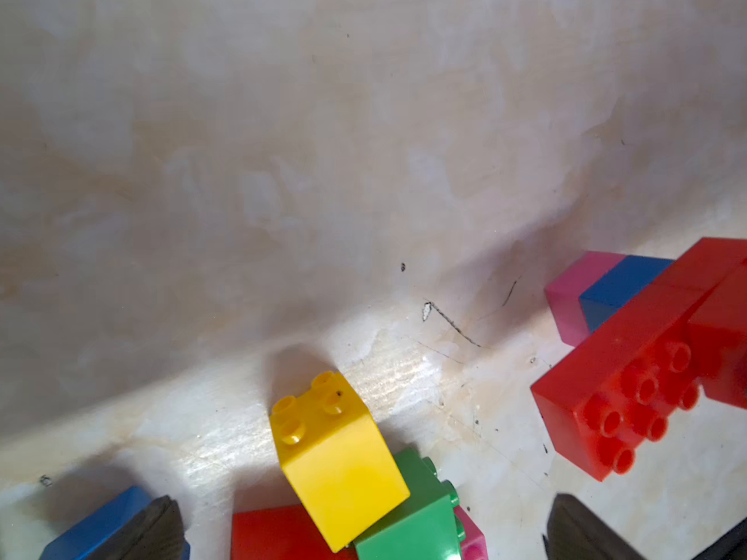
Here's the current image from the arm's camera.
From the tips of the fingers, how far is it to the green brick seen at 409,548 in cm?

About 5.8 centimeters

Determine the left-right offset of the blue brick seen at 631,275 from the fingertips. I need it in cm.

Right 11.3 centimeters

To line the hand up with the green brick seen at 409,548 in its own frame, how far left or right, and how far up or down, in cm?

Right 1.8 centimeters / down 4.9 centimeters

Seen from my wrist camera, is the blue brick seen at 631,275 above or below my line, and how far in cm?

Up 2.6 centimeters

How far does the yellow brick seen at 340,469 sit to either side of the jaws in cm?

Left 0.6 centimeters

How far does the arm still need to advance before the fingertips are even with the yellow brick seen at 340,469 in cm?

About 2.6 centimeters

